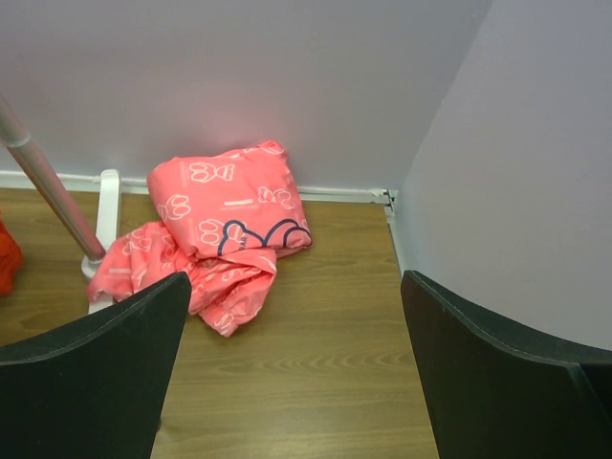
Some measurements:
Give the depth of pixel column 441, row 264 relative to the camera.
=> The depth is 602 millimeters.
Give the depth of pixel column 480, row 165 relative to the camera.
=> The depth is 502 millimeters.
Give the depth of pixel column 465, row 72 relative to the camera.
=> The depth is 536 millimeters.
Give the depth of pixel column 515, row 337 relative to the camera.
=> The depth is 80 millimeters.
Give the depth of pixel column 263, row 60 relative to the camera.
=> The depth is 520 millimeters.
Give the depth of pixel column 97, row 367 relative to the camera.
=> The depth is 85 millimeters.
